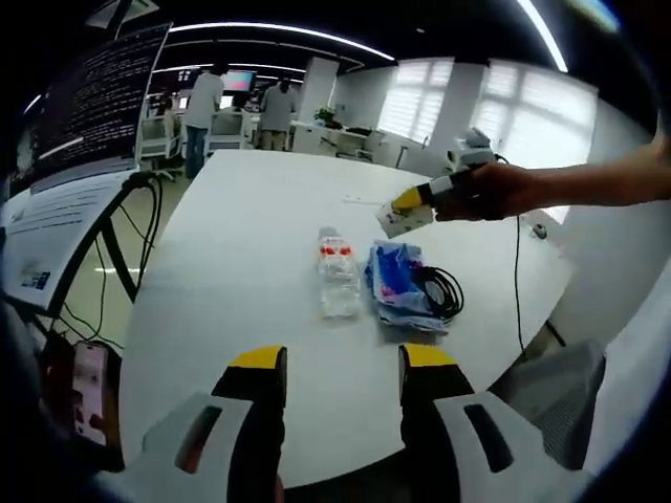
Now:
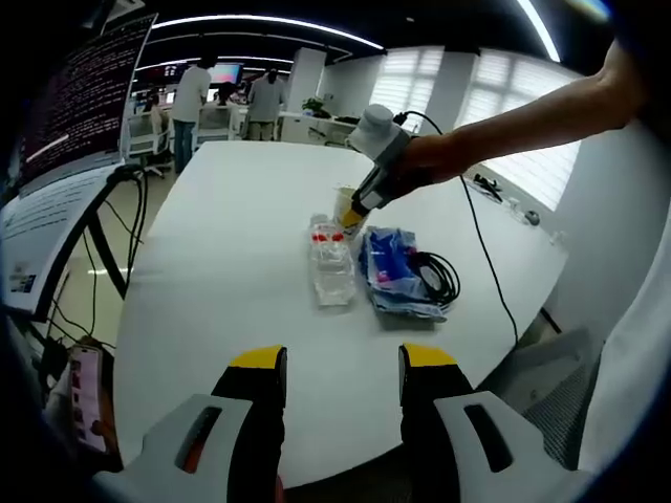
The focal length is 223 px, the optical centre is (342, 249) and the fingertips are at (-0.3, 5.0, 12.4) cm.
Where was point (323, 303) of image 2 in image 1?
[328, 314]
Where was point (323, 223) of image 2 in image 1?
[331, 237]
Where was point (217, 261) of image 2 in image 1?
[227, 269]
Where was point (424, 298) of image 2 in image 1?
[427, 312]
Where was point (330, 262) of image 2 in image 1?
[337, 275]
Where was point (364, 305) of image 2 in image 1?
[368, 317]
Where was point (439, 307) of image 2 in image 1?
[442, 321]
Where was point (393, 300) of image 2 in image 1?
[397, 313]
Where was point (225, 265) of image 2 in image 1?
[235, 273]
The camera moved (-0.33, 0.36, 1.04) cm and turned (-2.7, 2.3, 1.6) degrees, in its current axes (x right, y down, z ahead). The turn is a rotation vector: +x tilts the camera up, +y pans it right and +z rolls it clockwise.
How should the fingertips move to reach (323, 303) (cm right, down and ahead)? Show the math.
Match in image 1: (328, 314)
Lens distortion: small
Corrected for the turn = (328, 314) rotated by (2.7, -2.3, -1.6) degrees = (321, 303)
Disparity in x = 321 - 323 = -2 px, too small to triangulate
Estimated depth ~ 28.4 cm
Right of the camera = (x - centre x) * depth / focal length = (323 - 342) * 28.4 / 223 = -2.4 cm
Down from the camera = (y - centre y) * depth / focal length = (303 - 249) * 28.4 / 223 = 6.9 cm
From the fingertips = (right, down, depth) - fingertips = (-2.4, 6.9, 28.4) - (-0.3, 5.0, 12.4) = (-2.1, 1.9, 16.0) cm
If I closed now, would that point be between the fingertips? no
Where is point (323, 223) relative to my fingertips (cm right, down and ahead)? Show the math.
Match in image 1: (331, 237)
Lens distortion: small
Corrected for the turn = (331, 237) rotated by (2.7, -2.3, -1.6) degrees = (321, 227)
Disparity in y = 227 - 223 = 4 px, too small to triangulate
Estimated depth ~ 33.7 cm
Right of the camera = (x - centre x) * depth / focal length = (323 - 342) * 33.7 / 223 = -2.9 cm
Down from the camera = (y - centre y) * depth / focal length = (223 - 249) * 33.7 / 223 = -3.9 cm
From the fingertips = (right, down, depth) - fingertips = (-2.9, -3.9, 33.7) - (-0.3, 5.0, 12.4) = (-2.6, -8.9, 21.3) cm
If I closed now, would that point be between the fingertips? no
